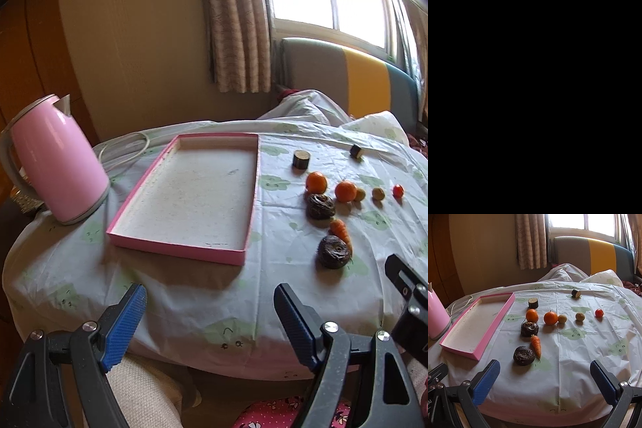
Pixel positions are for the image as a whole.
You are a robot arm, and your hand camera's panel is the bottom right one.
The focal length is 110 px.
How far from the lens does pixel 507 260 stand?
3.943ft

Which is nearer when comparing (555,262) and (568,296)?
(568,296)

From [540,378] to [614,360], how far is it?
168mm

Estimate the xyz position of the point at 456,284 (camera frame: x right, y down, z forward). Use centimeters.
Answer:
(-124.4, -59.3, 130.5)

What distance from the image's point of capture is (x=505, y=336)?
11.24 inches

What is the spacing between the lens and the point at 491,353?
24.2cm

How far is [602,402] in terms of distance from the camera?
125mm

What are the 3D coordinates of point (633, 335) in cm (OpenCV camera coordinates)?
(29.1, 3.7, 22.0)

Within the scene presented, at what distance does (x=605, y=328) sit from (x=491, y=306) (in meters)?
0.43

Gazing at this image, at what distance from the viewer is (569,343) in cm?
24.1

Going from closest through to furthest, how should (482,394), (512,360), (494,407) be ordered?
(482,394)
(494,407)
(512,360)

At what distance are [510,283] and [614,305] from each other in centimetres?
131.6

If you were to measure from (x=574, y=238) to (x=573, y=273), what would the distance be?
508mm

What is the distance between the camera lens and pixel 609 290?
1.494 feet

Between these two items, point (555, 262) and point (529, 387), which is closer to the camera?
point (529, 387)

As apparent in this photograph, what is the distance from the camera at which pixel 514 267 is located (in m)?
1.26

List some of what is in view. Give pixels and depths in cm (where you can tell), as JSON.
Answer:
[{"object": "shallow pink tray", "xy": [479, 348], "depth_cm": 22.6}, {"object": "white patterned cloth", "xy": [598, 346], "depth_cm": 21.8}, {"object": "pink kettle", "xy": [429, 311]}, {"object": "red tomato", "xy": [599, 312], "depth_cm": 29.8}, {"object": "carrot", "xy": [536, 344], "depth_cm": 23.5}]

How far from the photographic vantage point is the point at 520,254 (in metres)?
1.02
